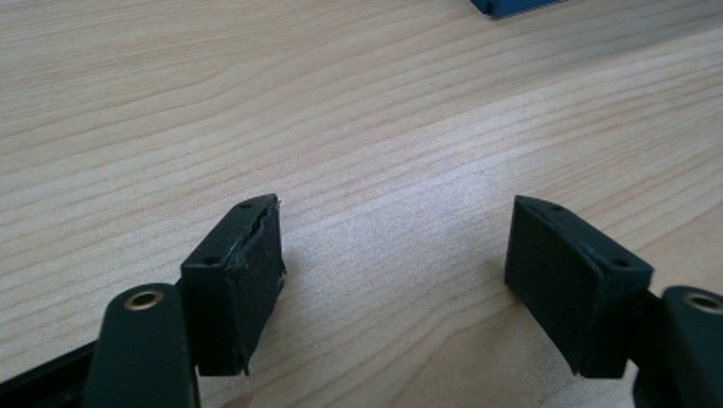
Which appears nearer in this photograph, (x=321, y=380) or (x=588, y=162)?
(x=321, y=380)

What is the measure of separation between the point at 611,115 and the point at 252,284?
0.447 feet

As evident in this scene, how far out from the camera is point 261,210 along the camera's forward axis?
82 mm

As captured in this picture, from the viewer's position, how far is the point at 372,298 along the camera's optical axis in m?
0.104

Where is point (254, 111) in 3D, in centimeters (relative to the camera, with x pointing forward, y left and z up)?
(13.7, 3.9, 3.3)

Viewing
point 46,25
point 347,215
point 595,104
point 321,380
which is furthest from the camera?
point 46,25

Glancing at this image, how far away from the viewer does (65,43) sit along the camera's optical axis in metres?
0.157

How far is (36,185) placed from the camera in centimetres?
12.1

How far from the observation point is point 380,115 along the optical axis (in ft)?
0.449

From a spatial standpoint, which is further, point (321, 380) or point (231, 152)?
point (231, 152)

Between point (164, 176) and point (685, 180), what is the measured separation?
16.9cm

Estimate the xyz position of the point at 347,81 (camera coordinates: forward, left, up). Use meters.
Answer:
(0.145, 0.005, 0.047)

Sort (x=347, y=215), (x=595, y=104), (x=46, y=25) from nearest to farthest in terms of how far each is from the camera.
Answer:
(x=347, y=215) → (x=595, y=104) → (x=46, y=25)

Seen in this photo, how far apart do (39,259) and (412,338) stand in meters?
0.109

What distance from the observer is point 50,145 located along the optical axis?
130 millimetres

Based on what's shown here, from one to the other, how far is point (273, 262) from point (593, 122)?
12.1cm

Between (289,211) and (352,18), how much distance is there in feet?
0.318

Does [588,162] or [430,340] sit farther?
[588,162]

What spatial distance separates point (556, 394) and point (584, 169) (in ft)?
0.233

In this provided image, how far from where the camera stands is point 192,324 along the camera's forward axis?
2.55 inches

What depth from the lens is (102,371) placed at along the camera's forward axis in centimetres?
4.8

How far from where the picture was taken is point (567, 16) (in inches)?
6.50

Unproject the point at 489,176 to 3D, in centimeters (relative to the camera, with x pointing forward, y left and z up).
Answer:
(12.4, -4.1, 0.9)
